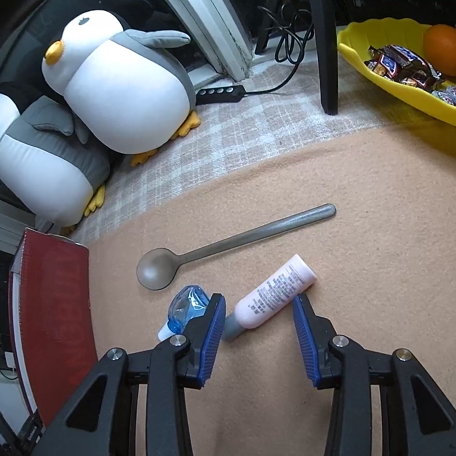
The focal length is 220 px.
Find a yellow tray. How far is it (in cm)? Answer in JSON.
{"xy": [390, 87], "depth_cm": 10.9}
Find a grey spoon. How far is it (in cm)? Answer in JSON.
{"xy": [222, 242], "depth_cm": 15.9}
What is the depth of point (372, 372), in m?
0.063
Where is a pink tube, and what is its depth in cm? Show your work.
Location: (275, 294)
Edge pixels: (254, 289), (275, 314)
Apparent size = √((275 − 254)² + (314 − 289)²) = 33 px
True size ≈ 1.9 cm
Depth = focal length × true size / apparent size = 220 × 1.9 / 33 = 12.7 cm
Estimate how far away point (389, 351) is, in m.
0.106
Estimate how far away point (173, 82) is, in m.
0.159
